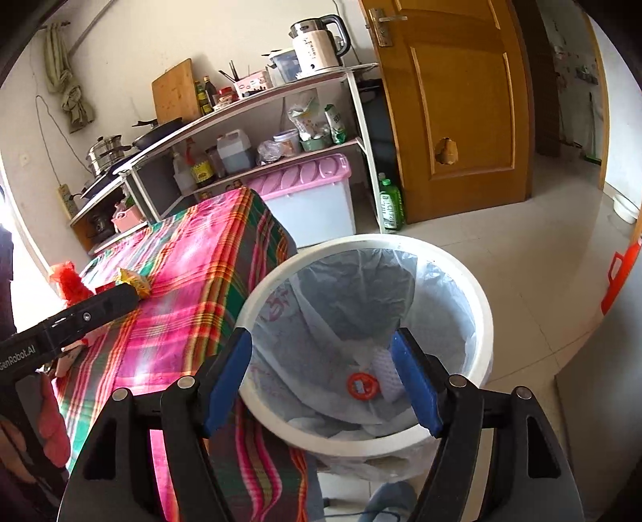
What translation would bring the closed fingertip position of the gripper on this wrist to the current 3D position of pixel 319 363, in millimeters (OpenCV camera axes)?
(-1, 95, 203)

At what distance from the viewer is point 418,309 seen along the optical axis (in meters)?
0.286

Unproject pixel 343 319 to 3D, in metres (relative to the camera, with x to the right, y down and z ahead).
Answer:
(0.036, 0.073, 0.360)

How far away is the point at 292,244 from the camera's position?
60.8 centimetres

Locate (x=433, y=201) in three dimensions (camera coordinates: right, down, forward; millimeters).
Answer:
(529, -318, 1027)

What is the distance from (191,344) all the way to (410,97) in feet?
3.355

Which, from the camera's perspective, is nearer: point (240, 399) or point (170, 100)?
point (240, 399)

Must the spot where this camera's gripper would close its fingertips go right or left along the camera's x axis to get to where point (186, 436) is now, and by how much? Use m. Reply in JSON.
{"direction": "left", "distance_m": 0.037}

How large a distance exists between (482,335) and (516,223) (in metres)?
1.162

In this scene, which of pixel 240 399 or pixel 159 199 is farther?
pixel 159 199

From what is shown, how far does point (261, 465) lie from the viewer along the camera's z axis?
152 mm

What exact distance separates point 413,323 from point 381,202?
2.671 ft

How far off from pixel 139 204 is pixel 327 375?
3.712 feet

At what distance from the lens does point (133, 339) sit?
0.662 ft

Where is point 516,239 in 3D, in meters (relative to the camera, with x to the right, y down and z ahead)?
(0.883, -0.140, 0.845)

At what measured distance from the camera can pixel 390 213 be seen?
1031mm

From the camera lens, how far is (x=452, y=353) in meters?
0.228

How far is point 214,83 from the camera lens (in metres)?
0.945

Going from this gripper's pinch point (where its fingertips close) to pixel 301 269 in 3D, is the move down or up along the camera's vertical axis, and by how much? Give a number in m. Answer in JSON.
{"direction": "up", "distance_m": 0.037}

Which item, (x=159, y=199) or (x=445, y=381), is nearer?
(x=445, y=381)

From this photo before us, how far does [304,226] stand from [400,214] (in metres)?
0.434

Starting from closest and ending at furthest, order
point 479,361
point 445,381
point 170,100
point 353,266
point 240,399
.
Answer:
point 445,381 < point 479,361 < point 240,399 < point 353,266 < point 170,100

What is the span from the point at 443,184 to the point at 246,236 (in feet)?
3.193

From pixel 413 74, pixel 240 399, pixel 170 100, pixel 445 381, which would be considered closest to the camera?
pixel 445 381

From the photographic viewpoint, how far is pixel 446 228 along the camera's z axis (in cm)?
102.1

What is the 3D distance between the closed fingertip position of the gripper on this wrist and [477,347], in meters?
0.131

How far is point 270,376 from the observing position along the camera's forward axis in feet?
0.750
